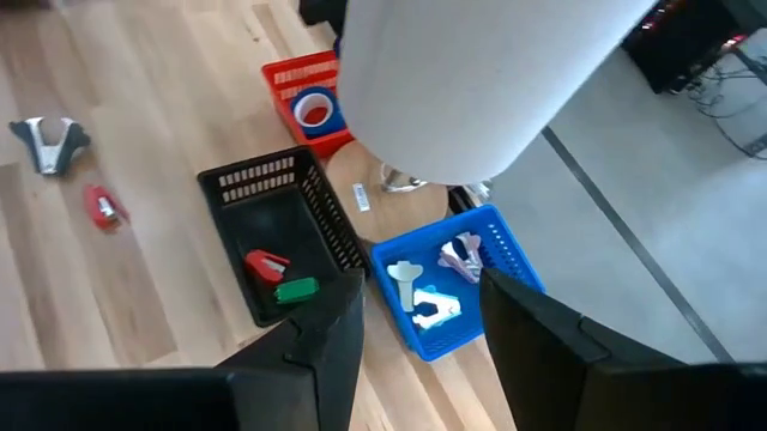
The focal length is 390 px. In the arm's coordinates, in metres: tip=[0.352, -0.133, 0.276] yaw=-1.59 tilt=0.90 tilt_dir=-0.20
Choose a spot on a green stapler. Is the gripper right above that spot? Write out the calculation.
Green stapler: at (297, 290)
Spot straight below the gripper: (331, 389)
Gap right in the image ≈ -0.041 m
Gap up in the image ≈ 0.081 m
Image right, in the arm's axes = (cos(yaw), sin(yaw)) = (cos(-1.59), sin(-1.59)) = (-0.019, -1.000)
Image up, in the arm's axes = (-sin(yaw), cos(yaw)) = (1.000, -0.019)
Move = gap right × image right + gap up × image up = -0.041 × (-0.019, -1.000) + 0.081 × (1.000, -0.019) = (0.082, 0.039) m
New position = tip + move = (0.352, -0.133) + (0.082, 0.039) = (0.434, -0.094) m
Length of the move = √(0.082² + 0.039²) = 0.091 m
Lined up (within 0.02 m)? 0.091 ≥ 0.02, so no
